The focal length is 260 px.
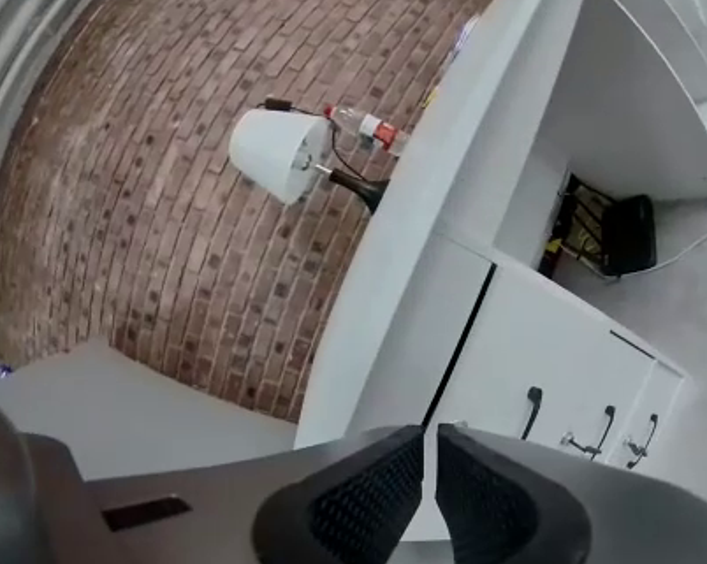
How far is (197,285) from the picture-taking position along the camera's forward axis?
0.84 metres

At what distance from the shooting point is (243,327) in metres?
0.86

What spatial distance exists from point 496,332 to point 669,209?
829 mm

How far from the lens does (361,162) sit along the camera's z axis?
83.4 centimetres

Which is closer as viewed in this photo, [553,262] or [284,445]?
[284,445]

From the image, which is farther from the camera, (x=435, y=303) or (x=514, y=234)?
(x=514, y=234)

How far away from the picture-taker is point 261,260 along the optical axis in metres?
0.85

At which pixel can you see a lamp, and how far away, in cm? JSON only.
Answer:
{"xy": [282, 151], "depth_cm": 52.3}

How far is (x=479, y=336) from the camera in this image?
7.77 inches

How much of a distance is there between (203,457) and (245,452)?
11.2 centimetres

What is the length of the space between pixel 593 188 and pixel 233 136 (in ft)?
3.37

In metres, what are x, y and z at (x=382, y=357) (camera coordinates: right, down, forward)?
(0.021, 0.059, 0.204)

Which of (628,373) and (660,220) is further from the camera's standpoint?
(660,220)

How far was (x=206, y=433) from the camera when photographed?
0.64 meters

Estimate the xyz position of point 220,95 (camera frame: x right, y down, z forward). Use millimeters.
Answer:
(-470, -606, 793)

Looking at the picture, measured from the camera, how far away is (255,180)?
0.61 meters

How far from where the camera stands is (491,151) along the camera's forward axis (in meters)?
0.20

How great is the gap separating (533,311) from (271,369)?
84.9 centimetres

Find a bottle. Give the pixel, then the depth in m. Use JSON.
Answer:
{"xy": [370, 125], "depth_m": 0.613}
